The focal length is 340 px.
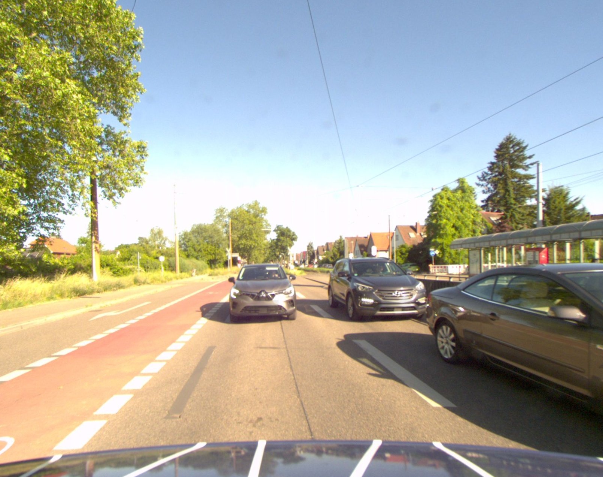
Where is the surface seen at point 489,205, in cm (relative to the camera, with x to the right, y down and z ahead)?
(3972, -660, 7985)

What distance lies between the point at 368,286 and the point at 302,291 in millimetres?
10765

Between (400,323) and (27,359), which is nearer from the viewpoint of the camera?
(27,359)

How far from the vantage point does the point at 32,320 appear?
31.5 feet

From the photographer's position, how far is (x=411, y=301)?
8542mm

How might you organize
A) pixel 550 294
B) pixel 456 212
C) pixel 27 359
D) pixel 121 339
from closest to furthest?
1. pixel 550 294
2. pixel 27 359
3. pixel 121 339
4. pixel 456 212

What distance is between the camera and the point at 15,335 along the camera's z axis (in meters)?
8.02

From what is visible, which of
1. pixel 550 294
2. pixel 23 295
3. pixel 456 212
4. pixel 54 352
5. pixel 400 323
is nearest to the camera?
pixel 550 294

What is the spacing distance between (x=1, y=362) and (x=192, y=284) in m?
22.2

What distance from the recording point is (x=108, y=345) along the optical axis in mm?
6891

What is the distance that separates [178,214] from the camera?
37342mm

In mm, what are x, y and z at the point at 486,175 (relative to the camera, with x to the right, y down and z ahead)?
(40705, -13596, 84111)

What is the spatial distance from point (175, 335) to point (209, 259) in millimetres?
61354

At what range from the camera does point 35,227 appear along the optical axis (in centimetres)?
1602

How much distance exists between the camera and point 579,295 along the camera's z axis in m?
3.65

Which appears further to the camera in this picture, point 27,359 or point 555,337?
point 27,359

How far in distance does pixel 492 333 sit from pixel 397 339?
11.4ft

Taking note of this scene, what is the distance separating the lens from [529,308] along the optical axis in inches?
163

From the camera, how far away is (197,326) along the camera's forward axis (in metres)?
8.93

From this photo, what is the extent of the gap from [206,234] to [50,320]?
59.4 m

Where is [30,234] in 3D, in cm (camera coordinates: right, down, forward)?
(-1450, -27, 1664)

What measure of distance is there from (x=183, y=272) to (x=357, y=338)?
123 ft

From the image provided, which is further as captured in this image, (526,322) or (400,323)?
(400,323)
